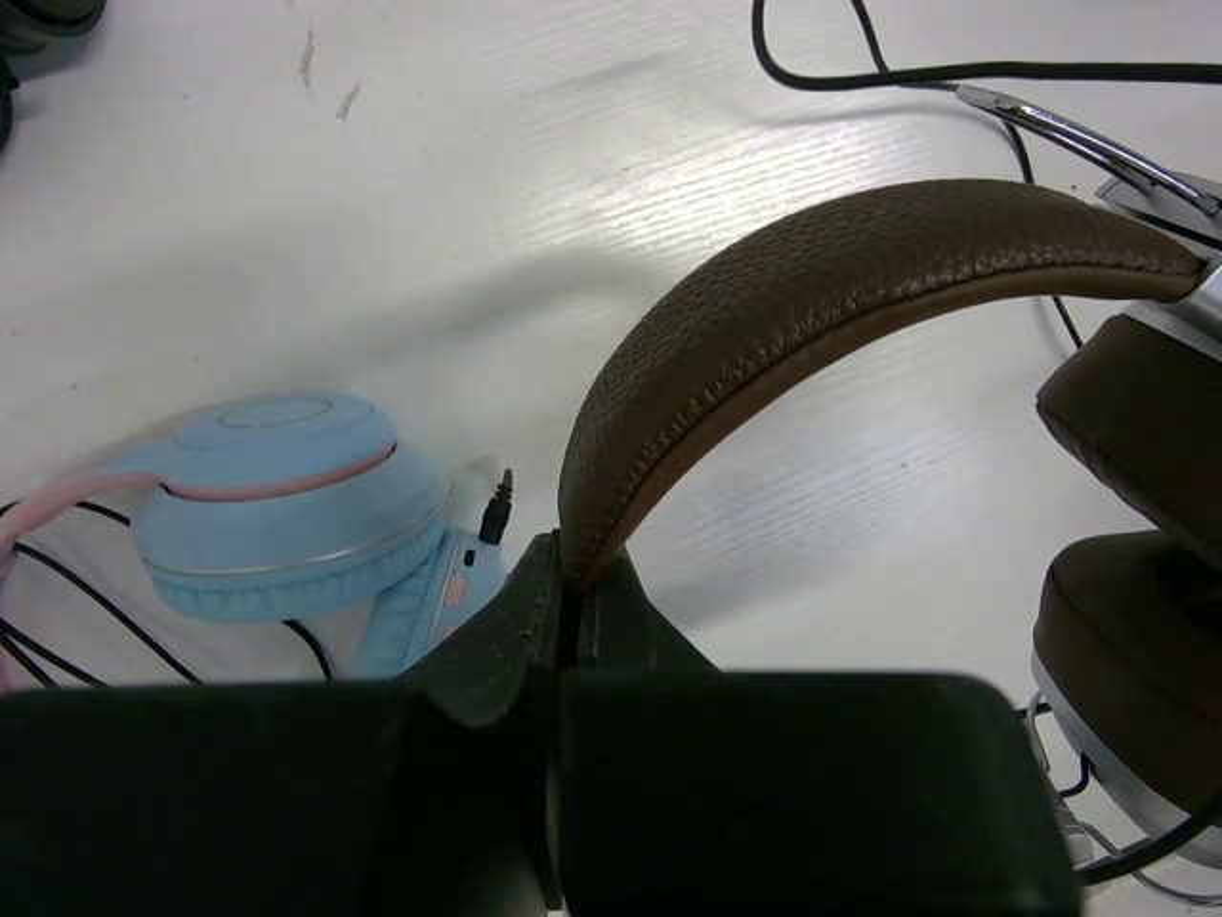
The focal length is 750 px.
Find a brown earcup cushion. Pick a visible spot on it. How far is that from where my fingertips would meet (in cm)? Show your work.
Where the fingertips would meet: at (584, 552), depth ≈ 14.9 cm
Brown earcup cushion: at (1131, 606), depth ≈ 15.2 cm
Forward = object depth − fingertip depth = 15.2 − 14.9 = 0.3 cm
Right of the fingertips ≈ 11.2 cm
Down from the fingertips ≈ 1.2 cm
Distance = √(forward² + right² + down²) = √(0.3² + 11.2² + 1.2²) = 11.3 cm
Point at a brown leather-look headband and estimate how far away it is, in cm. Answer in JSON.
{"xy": [846, 272], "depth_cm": 10.0}
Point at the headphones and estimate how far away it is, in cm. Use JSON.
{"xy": [291, 507], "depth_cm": 20.6}
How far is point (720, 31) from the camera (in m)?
0.267
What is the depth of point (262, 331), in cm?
26.1
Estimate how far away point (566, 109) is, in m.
0.263
